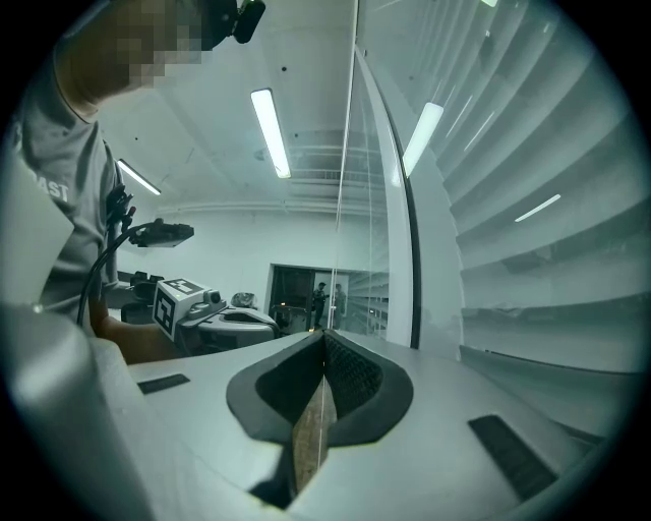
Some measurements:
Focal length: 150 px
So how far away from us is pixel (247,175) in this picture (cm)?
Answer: 299.5 centimetres
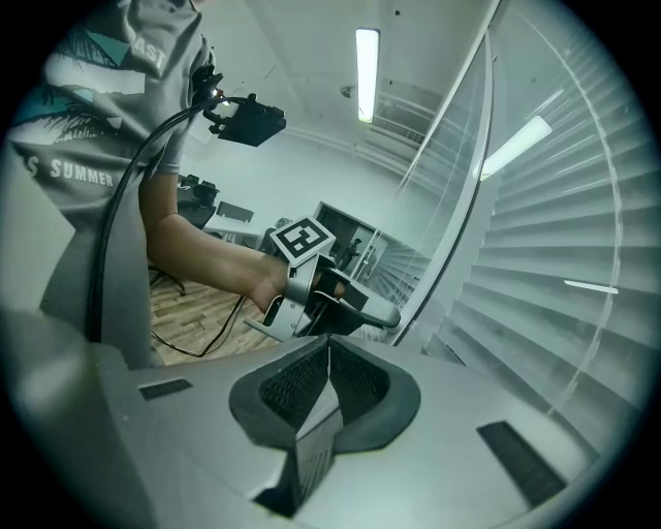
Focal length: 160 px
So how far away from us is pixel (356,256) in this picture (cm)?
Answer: 331.4 centimetres
